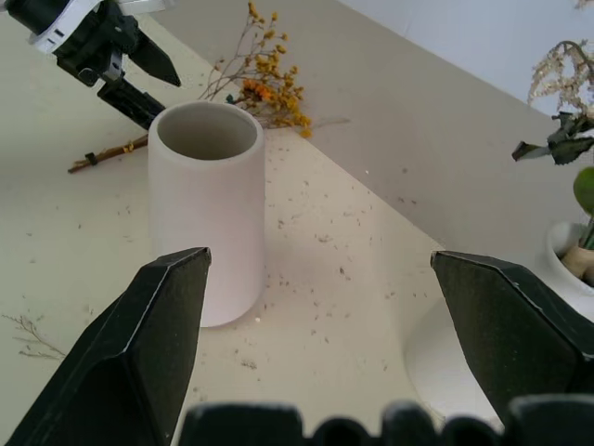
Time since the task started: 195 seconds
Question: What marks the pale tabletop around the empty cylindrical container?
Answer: It is speckled with small dark crumbs and bits of dried plant.

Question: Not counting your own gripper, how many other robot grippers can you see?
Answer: One

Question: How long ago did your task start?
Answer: The task started 195 seconds ago.

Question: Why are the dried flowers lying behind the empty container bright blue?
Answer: They aren't blue; they're yellow-orange.

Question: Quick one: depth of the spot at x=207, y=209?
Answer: It's 178 millimeters away.

